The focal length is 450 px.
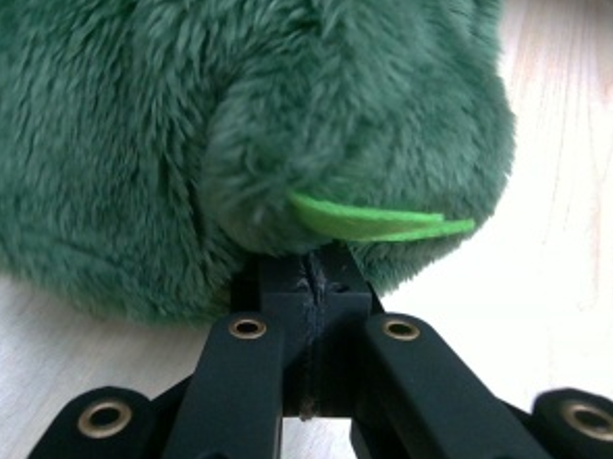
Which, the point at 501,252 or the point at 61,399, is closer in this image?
the point at 61,399

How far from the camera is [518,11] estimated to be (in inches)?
8.29

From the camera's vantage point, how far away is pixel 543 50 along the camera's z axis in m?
0.20

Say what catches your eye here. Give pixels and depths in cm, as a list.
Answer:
- plush (127, 136): 8.6 cm

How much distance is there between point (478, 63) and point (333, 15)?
0.03 meters

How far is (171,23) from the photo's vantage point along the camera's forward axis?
0.260ft

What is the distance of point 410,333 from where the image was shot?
0.07 m

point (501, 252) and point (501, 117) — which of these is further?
point (501, 252)

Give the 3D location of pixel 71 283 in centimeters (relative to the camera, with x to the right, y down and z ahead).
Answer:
(-4.3, 1.0, 7.8)

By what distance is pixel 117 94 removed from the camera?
84 millimetres

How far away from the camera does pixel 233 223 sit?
76mm

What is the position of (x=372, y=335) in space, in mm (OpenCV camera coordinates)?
(10, 16, 71)

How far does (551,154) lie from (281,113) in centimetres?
12.9

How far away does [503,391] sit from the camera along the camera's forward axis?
0.13 m

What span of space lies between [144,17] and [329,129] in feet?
0.13

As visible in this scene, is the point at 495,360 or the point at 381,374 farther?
the point at 495,360

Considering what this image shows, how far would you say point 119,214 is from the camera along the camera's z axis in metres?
0.09

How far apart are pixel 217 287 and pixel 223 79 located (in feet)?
0.13
